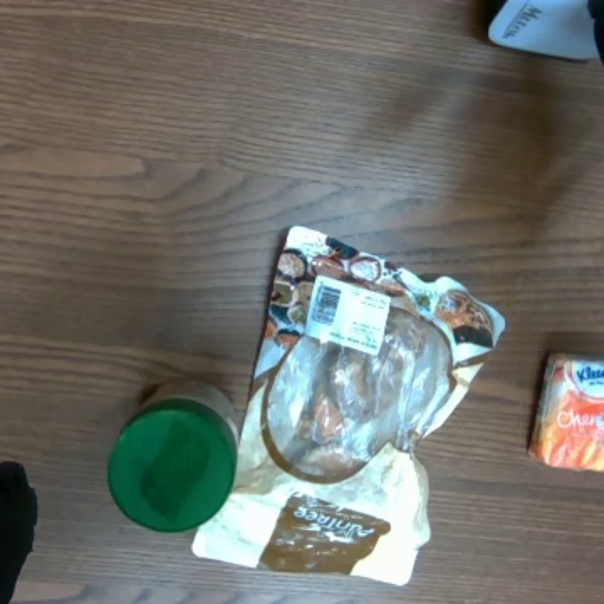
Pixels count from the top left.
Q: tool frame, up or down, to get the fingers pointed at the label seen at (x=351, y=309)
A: down
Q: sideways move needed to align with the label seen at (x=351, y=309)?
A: 3.0 cm right
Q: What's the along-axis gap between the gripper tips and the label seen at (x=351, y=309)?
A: 23.3 cm
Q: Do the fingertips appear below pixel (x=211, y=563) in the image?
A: no
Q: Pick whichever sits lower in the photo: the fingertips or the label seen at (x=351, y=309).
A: the fingertips
